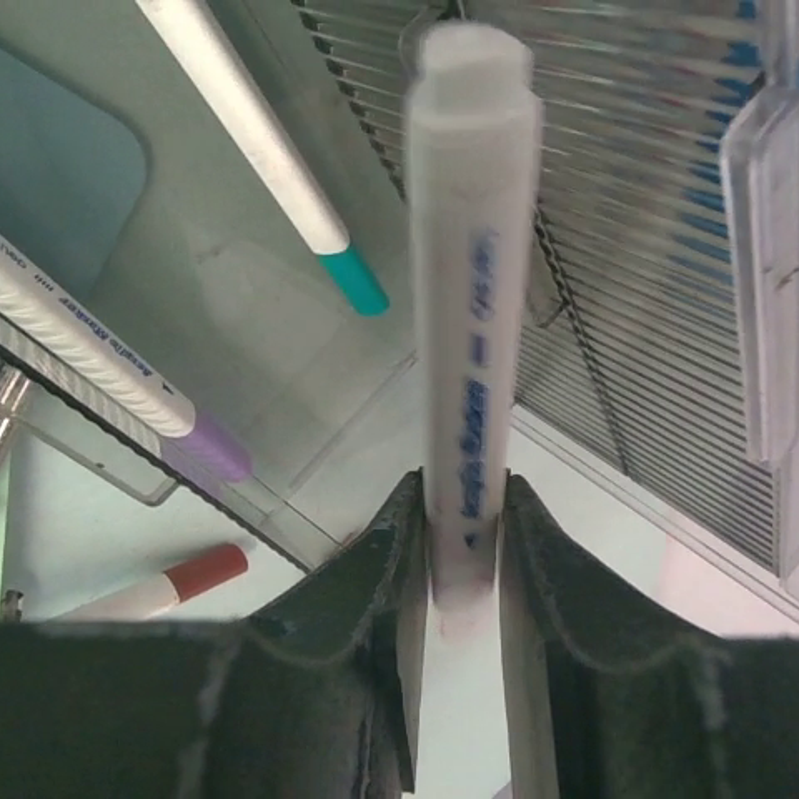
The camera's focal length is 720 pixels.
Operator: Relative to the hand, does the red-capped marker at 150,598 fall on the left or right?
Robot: Left.
